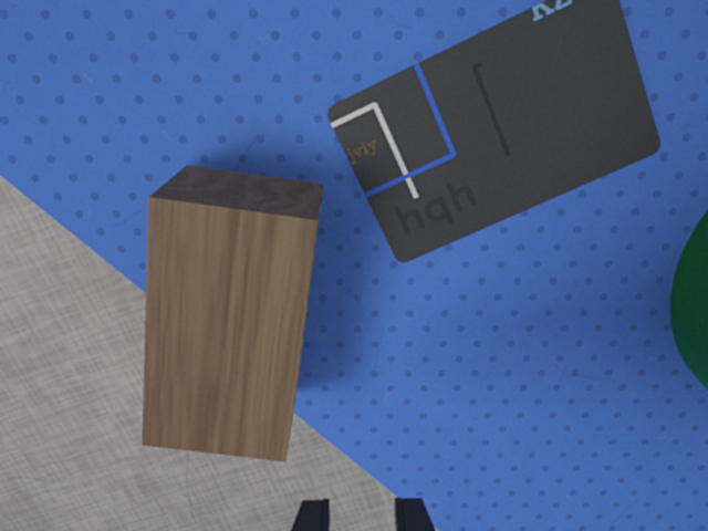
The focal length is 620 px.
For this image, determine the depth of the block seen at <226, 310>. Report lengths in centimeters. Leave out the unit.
16.2
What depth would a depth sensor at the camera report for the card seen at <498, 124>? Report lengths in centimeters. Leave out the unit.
18.1
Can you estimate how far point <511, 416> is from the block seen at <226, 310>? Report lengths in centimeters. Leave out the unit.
11.4
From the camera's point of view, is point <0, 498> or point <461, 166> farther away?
point <0, 498>
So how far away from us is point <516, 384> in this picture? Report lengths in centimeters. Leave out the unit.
21.4
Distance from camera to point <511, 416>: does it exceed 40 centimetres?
no
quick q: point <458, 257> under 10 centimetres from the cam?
no
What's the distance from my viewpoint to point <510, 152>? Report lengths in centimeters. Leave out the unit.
18.4
